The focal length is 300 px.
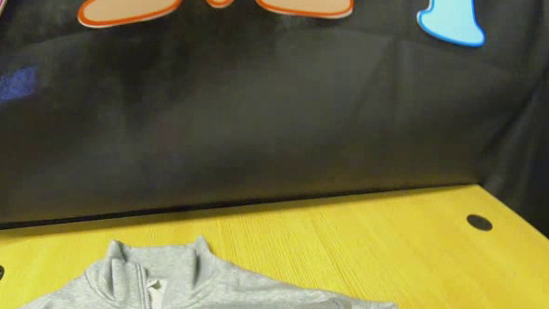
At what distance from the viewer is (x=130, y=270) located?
11.48 inches

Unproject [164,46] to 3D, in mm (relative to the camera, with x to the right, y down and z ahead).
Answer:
(-135, -156, 329)

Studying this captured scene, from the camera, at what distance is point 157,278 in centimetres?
28.5

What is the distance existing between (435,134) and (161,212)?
18.31 inches

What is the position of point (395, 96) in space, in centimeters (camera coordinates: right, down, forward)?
(17.0, -10.3, 40.0)

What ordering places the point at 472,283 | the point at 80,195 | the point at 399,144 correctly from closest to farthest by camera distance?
1. the point at 472,283
2. the point at 80,195
3. the point at 399,144

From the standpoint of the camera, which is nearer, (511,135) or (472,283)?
(472,283)

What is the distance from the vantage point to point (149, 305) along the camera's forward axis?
24.6 cm

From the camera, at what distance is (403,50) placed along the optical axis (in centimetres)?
37.0

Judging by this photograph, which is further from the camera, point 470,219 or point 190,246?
point 470,219

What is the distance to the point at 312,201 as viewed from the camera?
1.501ft

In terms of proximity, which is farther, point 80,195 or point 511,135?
point 511,135

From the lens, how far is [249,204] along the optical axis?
446 mm

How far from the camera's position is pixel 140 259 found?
31.6cm

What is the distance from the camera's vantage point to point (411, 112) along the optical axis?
419 millimetres

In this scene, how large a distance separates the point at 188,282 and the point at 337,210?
9.95 inches

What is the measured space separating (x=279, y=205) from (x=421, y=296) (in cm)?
25.4

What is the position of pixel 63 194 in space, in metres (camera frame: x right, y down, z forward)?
(-0.311, 0.045, 0.354)

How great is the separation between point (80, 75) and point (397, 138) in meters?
0.460

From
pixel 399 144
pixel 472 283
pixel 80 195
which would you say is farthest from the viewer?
pixel 399 144

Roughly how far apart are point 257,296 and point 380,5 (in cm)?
43.0

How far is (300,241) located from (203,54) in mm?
297

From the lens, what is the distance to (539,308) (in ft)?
0.719
